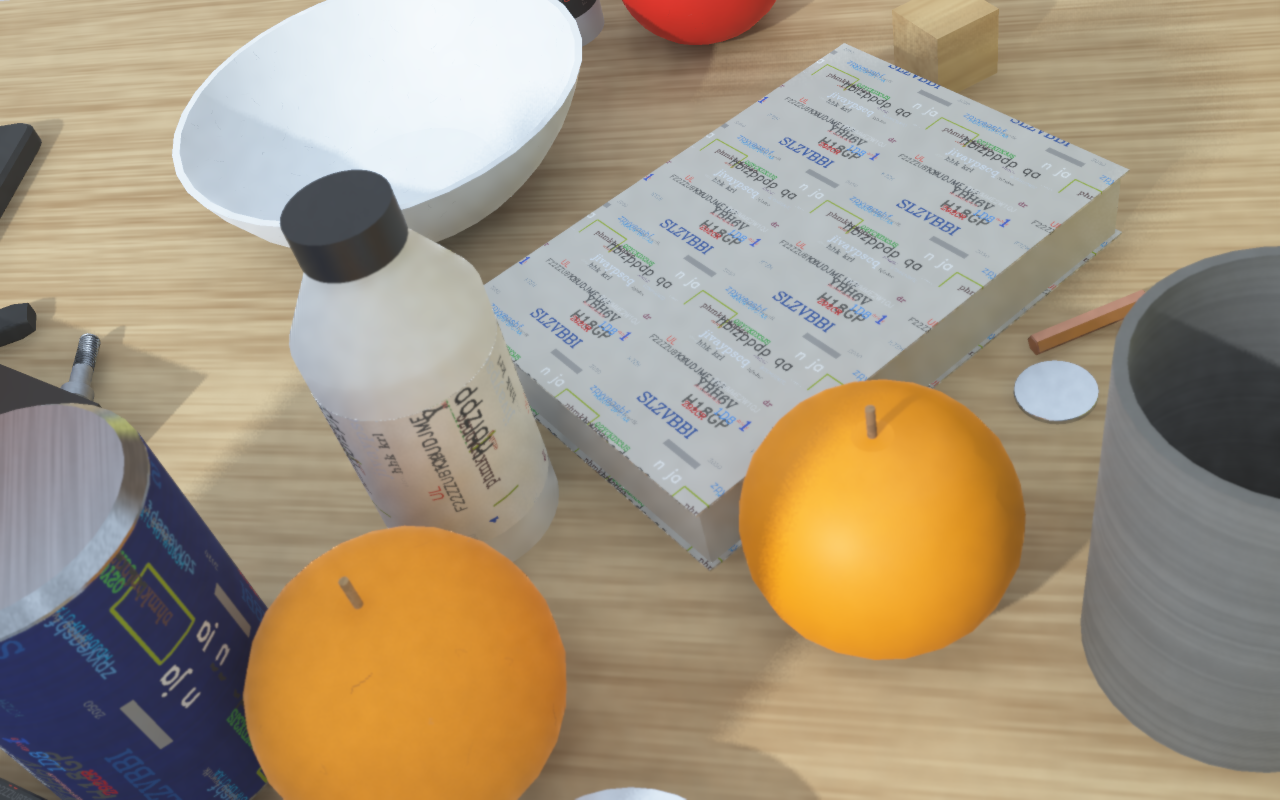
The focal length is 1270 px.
Operator: Of the coin near (x=1056, y=392) and the bottle near (x=413, y=369), which lies nearer to the camera?
Robot: The bottle
Operator: Measure how far the bolt near (x=84, y=367) and the bottle near (x=413, y=369) are from each other. No need to be exact.
Robot: About 22 cm
Operator: What margin of depth does the bolt near (x=84, y=367) have over point (x=535, y=530)? No need to be exact.
Robot: About 9 cm
